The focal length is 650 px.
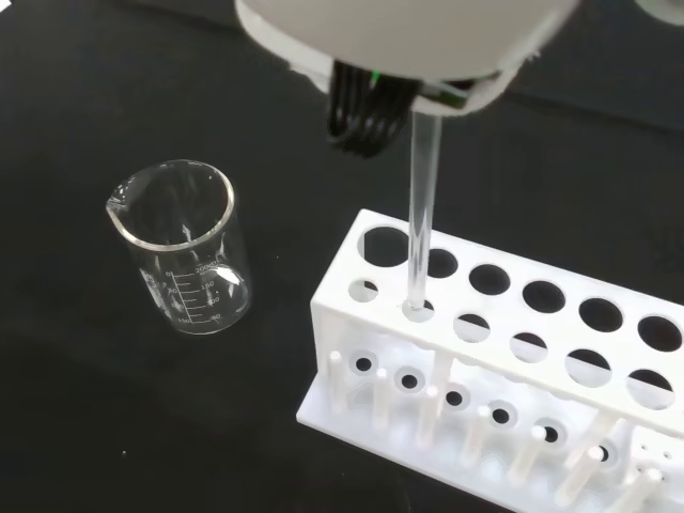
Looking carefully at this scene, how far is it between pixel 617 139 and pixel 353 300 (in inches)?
12.55

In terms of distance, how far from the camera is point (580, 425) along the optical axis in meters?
0.39

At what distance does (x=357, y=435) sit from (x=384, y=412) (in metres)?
0.03

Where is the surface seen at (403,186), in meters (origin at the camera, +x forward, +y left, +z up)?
(0.516, -0.046, 0.056)

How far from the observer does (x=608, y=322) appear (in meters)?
0.44

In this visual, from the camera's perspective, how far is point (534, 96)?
57.7cm

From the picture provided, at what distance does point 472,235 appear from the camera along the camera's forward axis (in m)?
0.48

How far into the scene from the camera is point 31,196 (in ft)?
1.70

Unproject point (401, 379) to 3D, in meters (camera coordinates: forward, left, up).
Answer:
(0.414, -0.036, -0.078)

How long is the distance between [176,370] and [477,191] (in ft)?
0.86

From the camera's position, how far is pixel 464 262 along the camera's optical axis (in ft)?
1.18

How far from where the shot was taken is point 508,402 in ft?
1.30

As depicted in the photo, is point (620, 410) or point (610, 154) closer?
point (620, 410)

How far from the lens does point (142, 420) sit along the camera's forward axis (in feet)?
1.32

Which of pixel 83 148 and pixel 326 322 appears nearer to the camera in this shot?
pixel 326 322

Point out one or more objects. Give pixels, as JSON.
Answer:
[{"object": "rod", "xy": [419, 229]}, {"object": "beaker", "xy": [184, 249]}]

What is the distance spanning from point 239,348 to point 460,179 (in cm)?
22.1
